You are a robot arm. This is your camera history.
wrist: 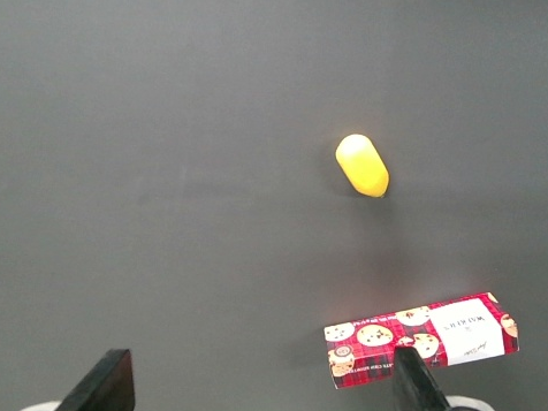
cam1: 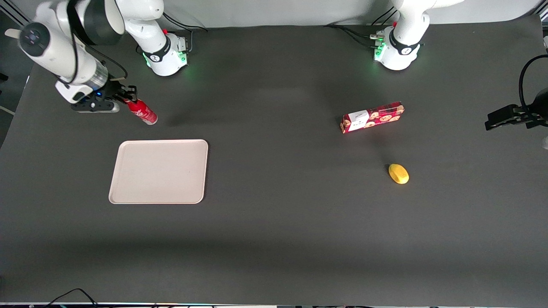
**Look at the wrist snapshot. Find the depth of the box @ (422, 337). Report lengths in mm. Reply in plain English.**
570 mm, roughly.

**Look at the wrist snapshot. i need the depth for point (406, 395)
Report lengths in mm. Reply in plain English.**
Roughly 121 mm.

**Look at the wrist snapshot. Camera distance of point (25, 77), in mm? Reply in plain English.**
It's roughly 572 mm from the lens.

